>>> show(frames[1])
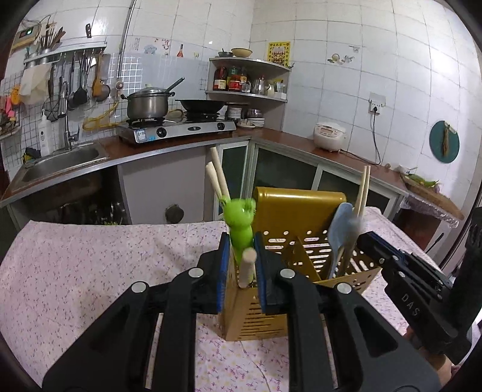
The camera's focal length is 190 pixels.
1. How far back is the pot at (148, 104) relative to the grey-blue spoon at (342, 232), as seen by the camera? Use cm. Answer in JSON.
{"result_cm": 62.3}
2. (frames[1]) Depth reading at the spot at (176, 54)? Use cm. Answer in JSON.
{"result_cm": 110.6}
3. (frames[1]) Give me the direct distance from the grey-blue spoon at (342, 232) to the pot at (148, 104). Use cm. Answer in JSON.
{"result_cm": 100.3}
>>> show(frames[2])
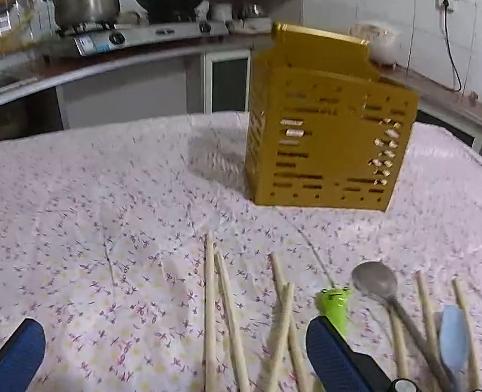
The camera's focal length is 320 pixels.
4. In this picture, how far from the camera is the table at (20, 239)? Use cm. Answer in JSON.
{"result_cm": 22.3}
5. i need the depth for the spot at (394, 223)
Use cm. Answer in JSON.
{"result_cm": 30.7}
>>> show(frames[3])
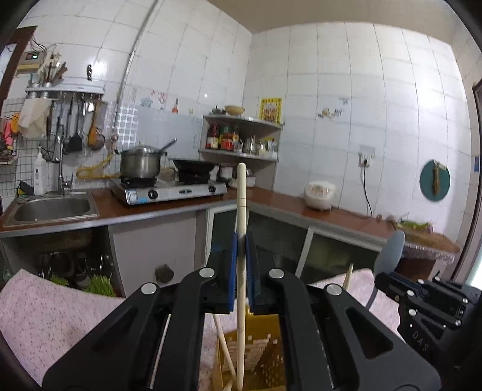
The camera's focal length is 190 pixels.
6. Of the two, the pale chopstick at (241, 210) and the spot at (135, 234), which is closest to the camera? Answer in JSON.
{"result": "pale chopstick at (241, 210)"}
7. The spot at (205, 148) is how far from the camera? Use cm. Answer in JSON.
{"result_cm": 165.6}
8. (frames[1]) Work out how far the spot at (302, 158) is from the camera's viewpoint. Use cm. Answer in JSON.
{"result_cm": 109.8}
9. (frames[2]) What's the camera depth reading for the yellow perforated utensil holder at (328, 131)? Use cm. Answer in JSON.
{"result_cm": 27.1}
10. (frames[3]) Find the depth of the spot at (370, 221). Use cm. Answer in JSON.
{"result_cm": 111.2}
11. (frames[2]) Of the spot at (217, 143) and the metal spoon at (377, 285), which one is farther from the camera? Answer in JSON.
{"result": "spot at (217, 143)"}
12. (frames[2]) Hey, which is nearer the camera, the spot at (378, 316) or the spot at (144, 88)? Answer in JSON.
{"result": "spot at (378, 316)"}
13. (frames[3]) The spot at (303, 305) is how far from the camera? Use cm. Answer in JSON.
{"result_cm": 5.8}
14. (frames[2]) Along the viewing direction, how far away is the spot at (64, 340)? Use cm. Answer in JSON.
{"result_cm": 15.9}
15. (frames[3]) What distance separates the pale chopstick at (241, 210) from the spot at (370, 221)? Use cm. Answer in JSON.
{"result_cm": 138.0}
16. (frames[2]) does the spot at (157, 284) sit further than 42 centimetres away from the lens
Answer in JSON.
{"result": false}
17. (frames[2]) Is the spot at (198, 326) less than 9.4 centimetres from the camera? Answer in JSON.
{"result": false}
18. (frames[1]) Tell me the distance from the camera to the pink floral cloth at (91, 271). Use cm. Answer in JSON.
{"result_cm": 20.4}
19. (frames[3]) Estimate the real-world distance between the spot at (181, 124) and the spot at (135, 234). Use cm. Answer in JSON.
{"result_cm": 102.7}
